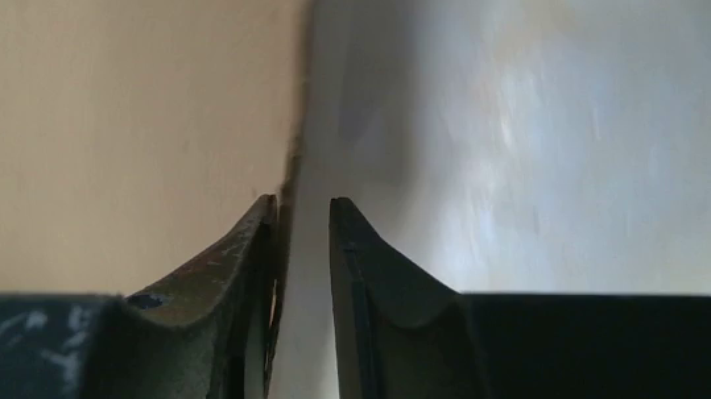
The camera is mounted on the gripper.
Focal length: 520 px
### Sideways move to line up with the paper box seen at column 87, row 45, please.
Roughly 0.066 metres left.

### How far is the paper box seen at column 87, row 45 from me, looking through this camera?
Roughly 0.162 metres.

